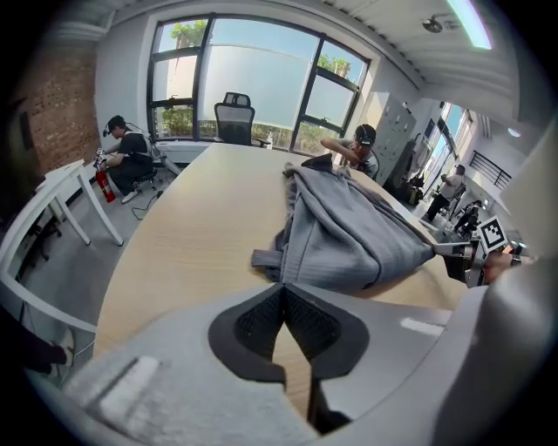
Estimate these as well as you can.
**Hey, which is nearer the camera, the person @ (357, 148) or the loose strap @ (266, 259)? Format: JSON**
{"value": "loose strap"}

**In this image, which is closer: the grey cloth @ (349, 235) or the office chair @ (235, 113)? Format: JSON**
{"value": "grey cloth"}

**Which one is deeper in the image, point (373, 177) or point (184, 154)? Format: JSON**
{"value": "point (184, 154)"}

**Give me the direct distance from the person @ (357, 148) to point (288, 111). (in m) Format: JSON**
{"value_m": 1.490}

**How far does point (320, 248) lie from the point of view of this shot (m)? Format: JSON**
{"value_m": 0.187}

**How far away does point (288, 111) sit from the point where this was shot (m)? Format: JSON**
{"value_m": 1.767}

